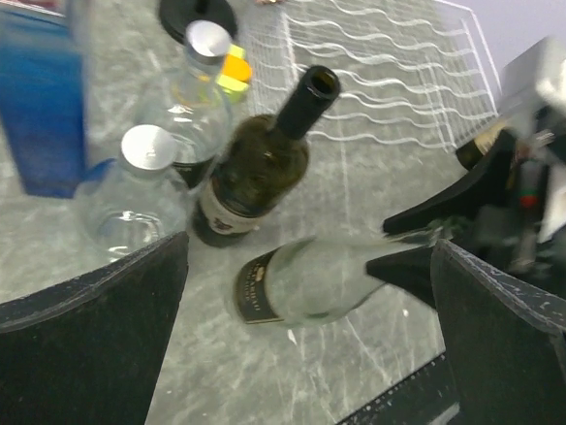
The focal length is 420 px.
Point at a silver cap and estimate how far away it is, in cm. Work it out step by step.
Location: (147, 143)
Edge pixels: (121, 147), (176, 147)
Span in the image = 176 - 121 = 55 px
Actual span ≈ 3.3 cm
Distance from the camera = focal length · actual span / span in the image = 420 · 3.3 / 55 = 25.2 cm
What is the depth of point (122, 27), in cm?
56.0
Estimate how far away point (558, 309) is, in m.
0.086
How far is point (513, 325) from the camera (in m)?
0.086
